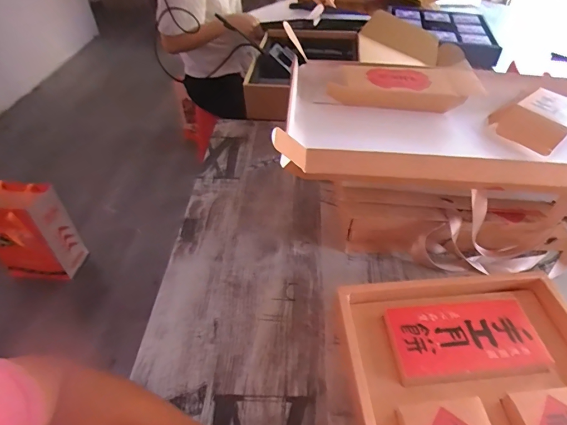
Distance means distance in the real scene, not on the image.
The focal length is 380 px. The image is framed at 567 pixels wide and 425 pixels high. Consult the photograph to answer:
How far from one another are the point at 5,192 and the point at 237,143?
37.76 inches

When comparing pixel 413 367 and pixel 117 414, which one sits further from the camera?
pixel 413 367

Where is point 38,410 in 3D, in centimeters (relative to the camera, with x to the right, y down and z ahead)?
(-19.8, 16.0, 31.8)

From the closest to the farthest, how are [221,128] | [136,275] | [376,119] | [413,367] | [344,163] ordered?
[413,367] < [344,163] < [376,119] < [221,128] < [136,275]

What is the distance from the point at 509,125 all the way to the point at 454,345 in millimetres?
357

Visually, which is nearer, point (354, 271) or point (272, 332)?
point (272, 332)

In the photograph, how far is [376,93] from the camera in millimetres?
587

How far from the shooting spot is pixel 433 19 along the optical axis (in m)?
1.297

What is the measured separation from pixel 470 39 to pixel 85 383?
1308mm

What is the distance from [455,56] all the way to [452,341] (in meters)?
0.970

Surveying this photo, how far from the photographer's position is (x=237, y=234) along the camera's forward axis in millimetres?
622

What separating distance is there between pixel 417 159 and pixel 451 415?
0.935 ft

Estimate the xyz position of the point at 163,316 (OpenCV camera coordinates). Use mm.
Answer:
(-160, 139, 517)

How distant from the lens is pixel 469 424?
1.177ft

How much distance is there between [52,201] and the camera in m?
1.348

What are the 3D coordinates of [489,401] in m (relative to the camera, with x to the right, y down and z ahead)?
(0.221, 0.203, 0.394)

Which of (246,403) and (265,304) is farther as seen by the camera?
(265,304)

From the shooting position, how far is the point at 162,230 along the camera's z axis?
1630 millimetres

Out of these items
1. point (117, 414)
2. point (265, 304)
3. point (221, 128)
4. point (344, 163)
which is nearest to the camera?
point (117, 414)

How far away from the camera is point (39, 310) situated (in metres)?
1.629

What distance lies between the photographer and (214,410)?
424 millimetres

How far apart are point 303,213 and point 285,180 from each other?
0.305 ft

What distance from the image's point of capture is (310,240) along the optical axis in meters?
0.610
